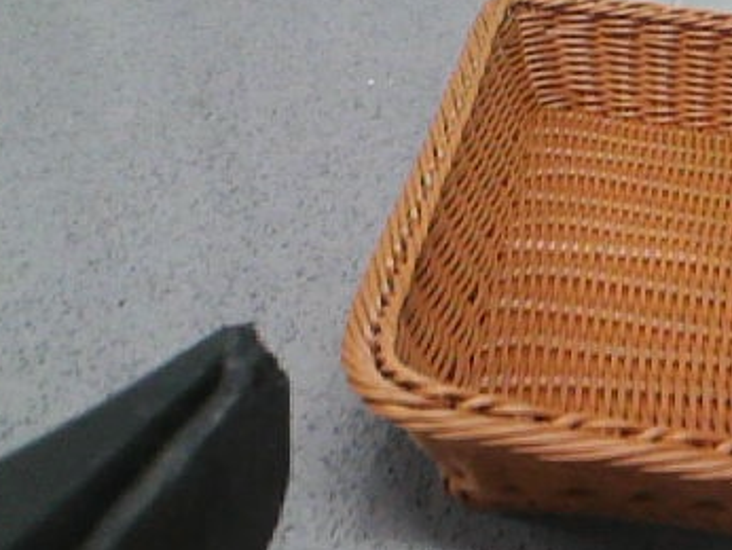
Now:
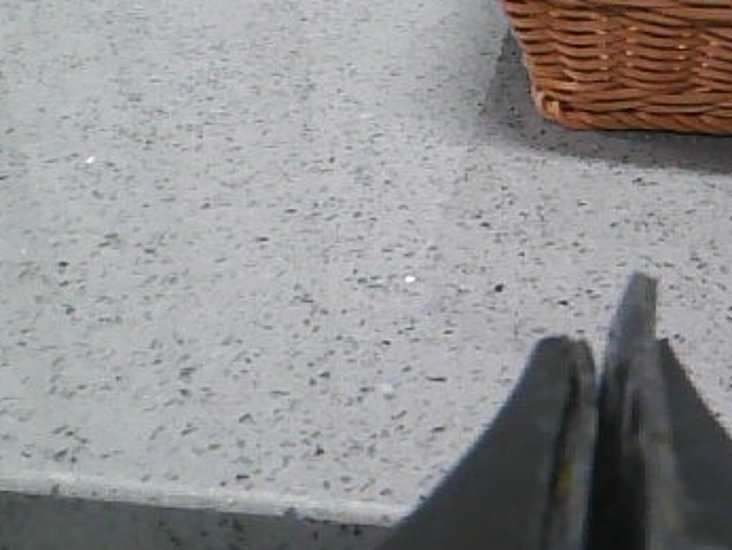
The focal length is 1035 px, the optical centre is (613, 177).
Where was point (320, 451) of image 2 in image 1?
out of view
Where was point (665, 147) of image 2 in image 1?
[562, 530]
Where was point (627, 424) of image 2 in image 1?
on the gripper
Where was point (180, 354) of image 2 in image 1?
out of view
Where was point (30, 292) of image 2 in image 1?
out of view
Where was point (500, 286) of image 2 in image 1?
out of view
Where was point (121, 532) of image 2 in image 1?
out of view
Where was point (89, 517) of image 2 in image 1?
out of view
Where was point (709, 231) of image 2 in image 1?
out of view
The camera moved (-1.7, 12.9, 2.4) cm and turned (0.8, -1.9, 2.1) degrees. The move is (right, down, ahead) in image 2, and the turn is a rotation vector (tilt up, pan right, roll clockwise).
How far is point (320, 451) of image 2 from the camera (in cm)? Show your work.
In image 1: out of view, so can't triangulate
Depth ≈ 19.4 cm
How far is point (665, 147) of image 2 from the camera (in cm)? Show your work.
In image 1: (562, 530)
Lens distortion: small
Without the rotation = (562, 530) rotated by (-0.8, 1.9, -2.1) degrees = (609, 547)
Disparity in y = 547 - 147 = 400 px
Pixels from centre = 547 - 177 = 370 px
Depth = (focal length * move down - pixels from centre * move ahead) / disparity = (1035 * 12.9 - 370 * 2.4) / 400 = (13351.5 - 888) / 400 = 12463.5 / 400 = 31.2 cm
